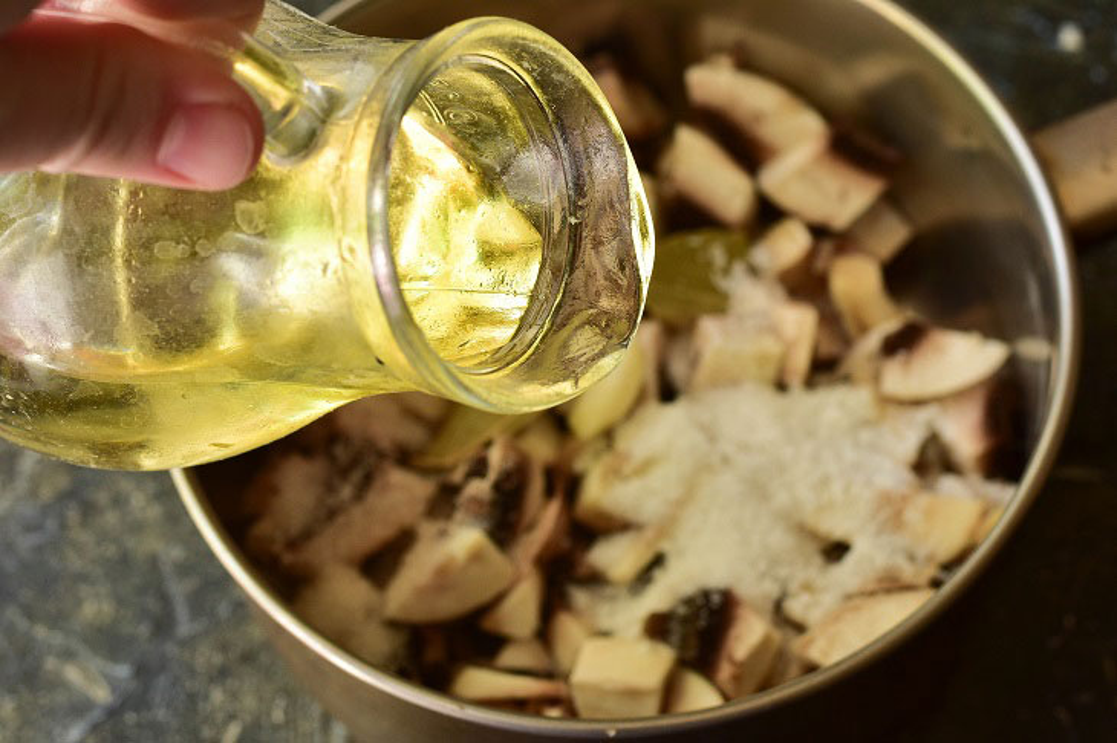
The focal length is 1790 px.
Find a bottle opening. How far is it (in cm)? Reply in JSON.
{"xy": [505, 217], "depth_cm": 26.8}
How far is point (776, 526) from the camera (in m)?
0.331
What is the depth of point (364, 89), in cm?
22.7
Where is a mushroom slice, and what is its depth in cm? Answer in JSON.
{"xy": [366, 522], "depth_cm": 33.6}
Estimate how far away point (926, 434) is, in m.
0.342
